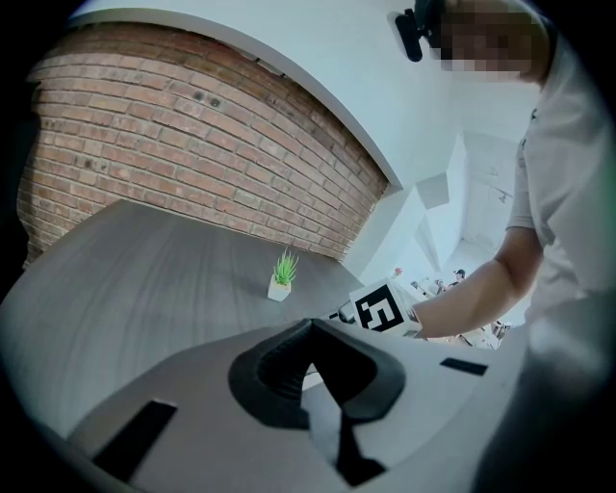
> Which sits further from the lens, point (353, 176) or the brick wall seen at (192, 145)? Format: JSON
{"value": "point (353, 176)"}
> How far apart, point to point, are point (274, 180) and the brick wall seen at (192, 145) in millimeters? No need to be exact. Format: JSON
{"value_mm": 357}
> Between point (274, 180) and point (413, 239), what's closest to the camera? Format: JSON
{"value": "point (274, 180)"}
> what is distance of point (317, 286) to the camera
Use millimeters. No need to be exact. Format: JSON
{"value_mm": 543}
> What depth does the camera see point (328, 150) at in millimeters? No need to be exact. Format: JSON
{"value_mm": 641}
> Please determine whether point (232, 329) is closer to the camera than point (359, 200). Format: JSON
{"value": true}
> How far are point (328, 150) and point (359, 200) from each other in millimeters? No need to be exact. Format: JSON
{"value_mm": 392}
